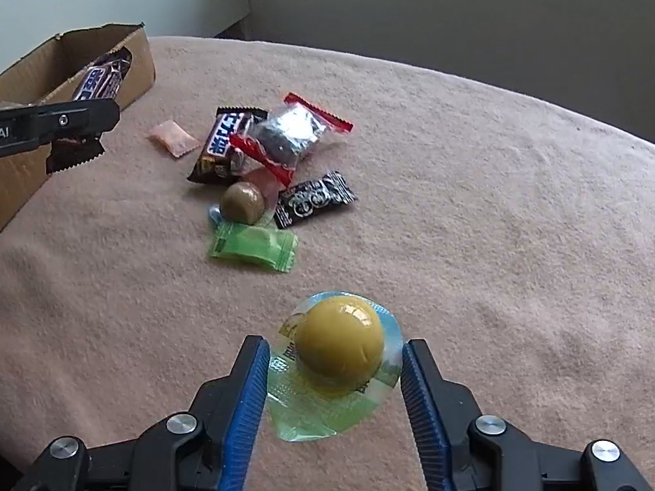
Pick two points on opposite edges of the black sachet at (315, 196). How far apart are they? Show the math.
True size ≈ 4.9 cm
Opposite edges: (274, 212), (347, 185)
Size in the image = √((347 − 274)² + (212 − 185)²) = 78 px
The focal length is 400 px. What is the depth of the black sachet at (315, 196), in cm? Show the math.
Distance = focal length × true size / size in the image = 400 × 4.9 / 78 = 25.1 cm
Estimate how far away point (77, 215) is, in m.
0.240
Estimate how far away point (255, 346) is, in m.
0.108
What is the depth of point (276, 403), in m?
0.110
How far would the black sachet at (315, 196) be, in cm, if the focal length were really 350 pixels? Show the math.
Distance = focal length × true size / size in the image = 350 × 4.9 / 78 = 22.0 cm
